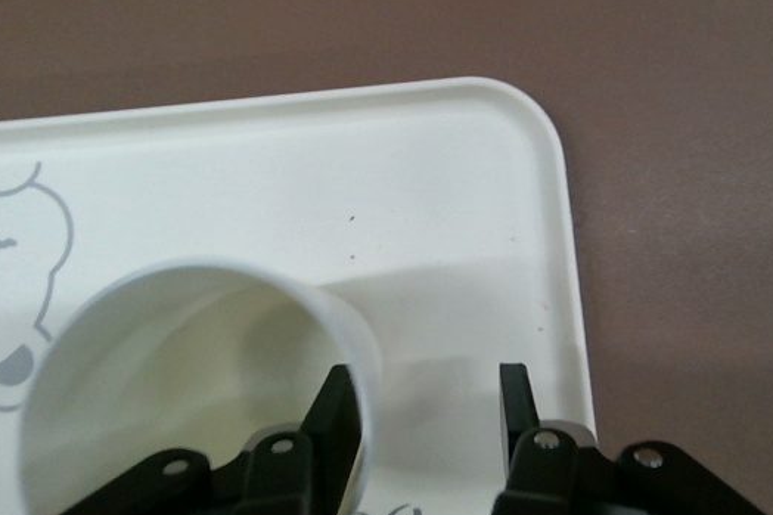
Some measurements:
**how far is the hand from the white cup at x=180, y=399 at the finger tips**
It's 3.2 inches.

